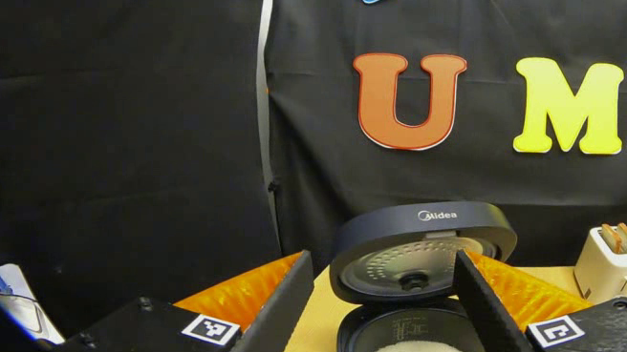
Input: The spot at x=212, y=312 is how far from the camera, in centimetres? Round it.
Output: ~10 cm
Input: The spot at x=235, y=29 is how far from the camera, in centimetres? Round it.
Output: ~73 cm
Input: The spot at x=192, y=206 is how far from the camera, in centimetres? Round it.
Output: ~75 cm
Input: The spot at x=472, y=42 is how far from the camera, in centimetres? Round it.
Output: ~64 cm
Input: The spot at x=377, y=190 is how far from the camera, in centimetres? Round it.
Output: ~84 cm
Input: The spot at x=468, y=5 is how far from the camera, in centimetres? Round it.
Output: ~61 cm
